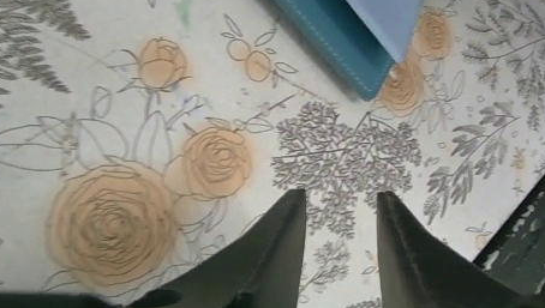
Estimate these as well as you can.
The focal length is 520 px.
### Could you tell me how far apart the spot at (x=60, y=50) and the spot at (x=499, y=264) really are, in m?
0.236 m

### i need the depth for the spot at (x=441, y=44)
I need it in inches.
Roughly 10.7 in from the viewpoint.

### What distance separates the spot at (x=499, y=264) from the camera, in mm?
About 272 mm from the camera.

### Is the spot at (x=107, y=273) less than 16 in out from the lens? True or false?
True

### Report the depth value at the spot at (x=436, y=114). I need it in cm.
Roughly 26.1 cm.

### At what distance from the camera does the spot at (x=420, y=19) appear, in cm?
It's roughly 26.4 cm from the lens.

